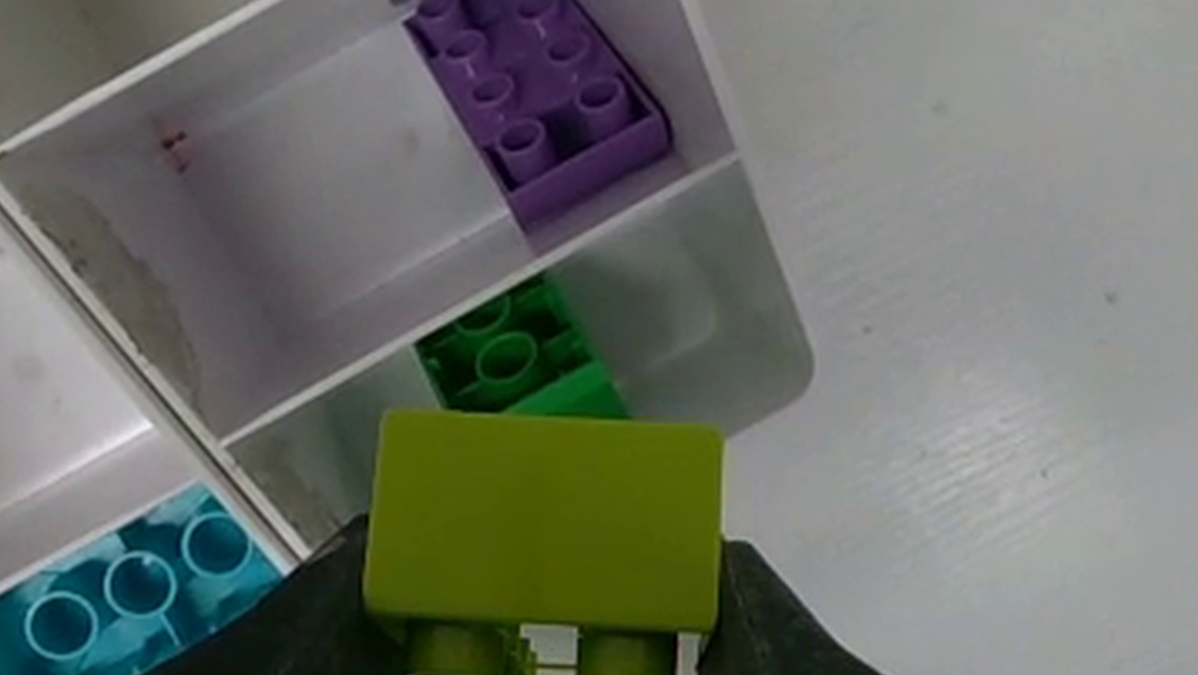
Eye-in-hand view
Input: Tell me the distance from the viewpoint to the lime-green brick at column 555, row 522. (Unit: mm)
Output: Along the camera's viewing axis, the lime-green brick at column 555, row 522 is 119 millimetres out.
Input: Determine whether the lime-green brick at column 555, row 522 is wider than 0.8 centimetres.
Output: yes
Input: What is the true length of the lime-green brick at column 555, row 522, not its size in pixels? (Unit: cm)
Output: The longest visible dimension of the lime-green brick at column 555, row 522 is 3.1 centimetres.
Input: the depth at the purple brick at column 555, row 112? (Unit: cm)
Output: The purple brick at column 555, row 112 has a depth from the camera of 24.2 centimetres.
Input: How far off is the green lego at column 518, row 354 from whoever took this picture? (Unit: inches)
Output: The green lego at column 518, row 354 sits 10.5 inches from the camera.
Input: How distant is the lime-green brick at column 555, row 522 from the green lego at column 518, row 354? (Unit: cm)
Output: Going straight from the green lego at column 518, row 354 to the lime-green brick at column 555, row 522 covers 15.0 centimetres.
